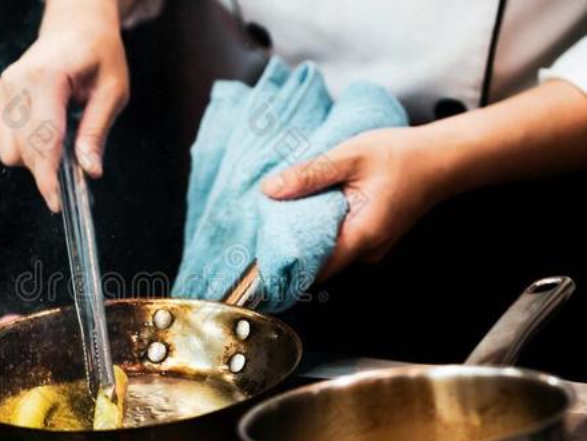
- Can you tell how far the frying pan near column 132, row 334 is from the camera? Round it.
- 104 cm
